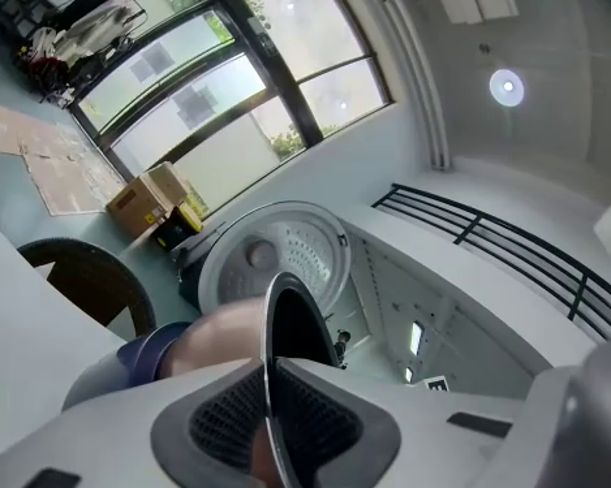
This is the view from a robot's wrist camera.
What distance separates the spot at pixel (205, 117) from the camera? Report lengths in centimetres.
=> The spot at pixel (205, 117) sits about 224.0 cm away.
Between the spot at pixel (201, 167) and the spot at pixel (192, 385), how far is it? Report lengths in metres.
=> My estimate is 2.975 m.
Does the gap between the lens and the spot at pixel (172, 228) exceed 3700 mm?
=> no
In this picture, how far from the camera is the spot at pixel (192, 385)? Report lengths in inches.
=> It's roughly 2.3 in from the lens.
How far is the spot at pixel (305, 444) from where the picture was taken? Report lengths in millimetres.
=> 70 mm or so.
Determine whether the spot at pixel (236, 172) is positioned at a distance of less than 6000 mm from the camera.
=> yes
